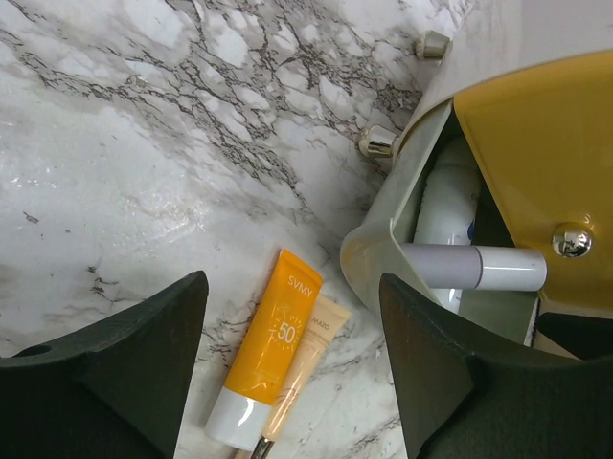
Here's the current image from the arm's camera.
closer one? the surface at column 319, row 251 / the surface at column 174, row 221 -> The surface at column 174, row 221
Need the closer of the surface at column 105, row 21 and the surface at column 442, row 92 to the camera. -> The surface at column 105, row 21
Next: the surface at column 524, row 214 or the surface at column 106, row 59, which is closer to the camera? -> The surface at column 106, row 59
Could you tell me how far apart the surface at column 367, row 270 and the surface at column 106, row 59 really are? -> ~171 millimeters
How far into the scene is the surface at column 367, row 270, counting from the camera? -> ~216 millimeters
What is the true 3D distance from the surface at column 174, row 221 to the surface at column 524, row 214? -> ~213 millimeters
